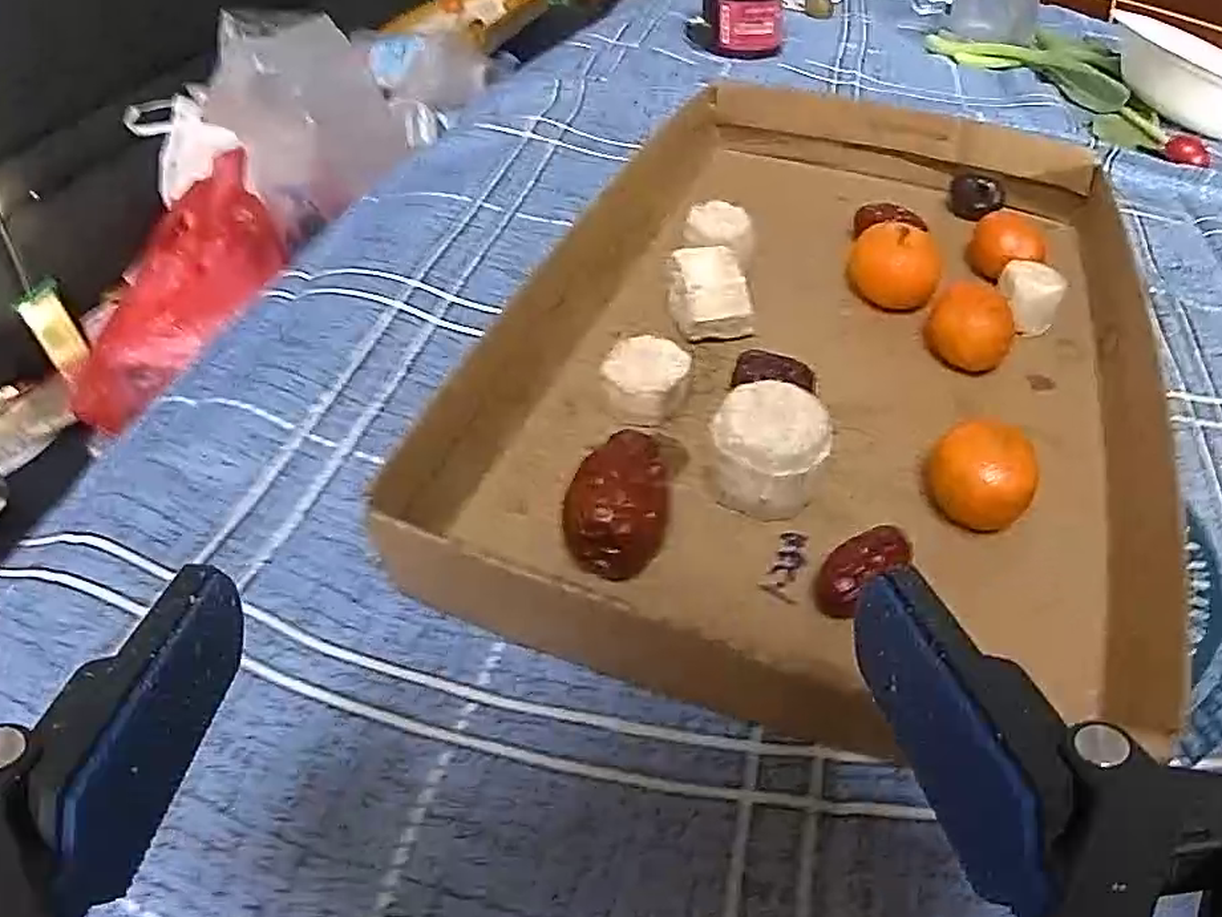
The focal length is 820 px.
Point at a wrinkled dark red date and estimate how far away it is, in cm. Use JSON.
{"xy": [616, 512], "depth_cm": 20.2}
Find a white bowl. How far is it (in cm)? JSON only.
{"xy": [1192, 80], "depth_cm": 39.5}
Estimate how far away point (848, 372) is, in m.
0.267
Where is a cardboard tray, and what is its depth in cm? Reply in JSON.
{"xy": [1081, 596], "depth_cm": 18.8}
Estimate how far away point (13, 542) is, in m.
0.615
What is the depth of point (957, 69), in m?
0.507
